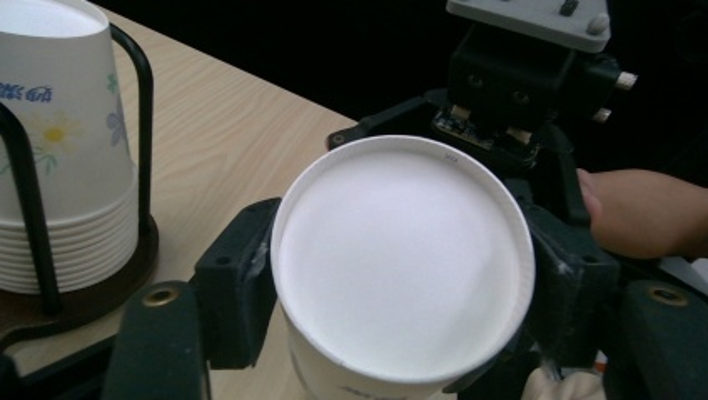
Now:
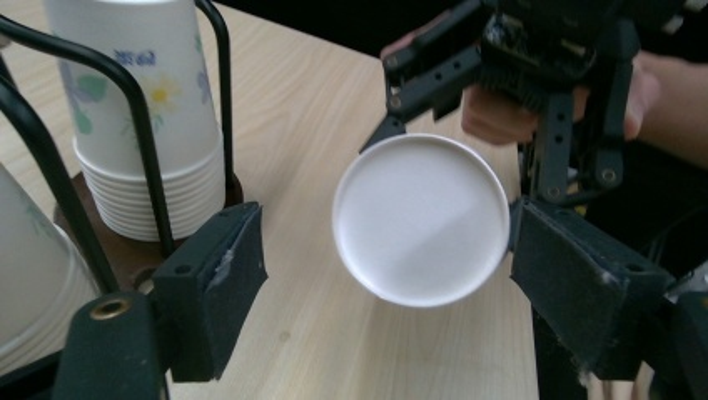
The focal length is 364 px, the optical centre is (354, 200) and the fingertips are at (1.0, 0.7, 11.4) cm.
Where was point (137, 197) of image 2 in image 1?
[16, 244]
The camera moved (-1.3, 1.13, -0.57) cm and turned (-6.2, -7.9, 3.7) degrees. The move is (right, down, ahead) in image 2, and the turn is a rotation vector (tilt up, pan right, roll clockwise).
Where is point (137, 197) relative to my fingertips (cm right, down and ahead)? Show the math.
Same point in image 1: (16, 244)
Lens distortion: small
Without the rotation = (16, 244) rotated by (6.2, 7.9, -3.7) degrees = (104, 220)
Shift in x = 104 - 137 = -33 px
Pixels from centre = 104 - 354 = -250 px
Depth = (focal length × move right - pixels from centre × move ahead) / shift = (364 × (-1.3) - (-250) × (-0.57)) / (-33) = (-473.2 - 142.5) / (-33) = -615.7 / (-33) = 18.7 cm
Right of the camera = (x - centre x) × depth / focal length = (137 - 354) × 18.7 / 364 = -11.1 cm
Down from the camera = (y - centre y) × depth / focal length = (197 - 200) × 18.7 / 364 = -0.2 cm
Offset = (right, down, depth) - fingertips = (-11.1, -0.2, 18.7) - (1.0, 0.7, 11.4) = (-12.1, -0.9, 7.3) cm
Between the fingers? no
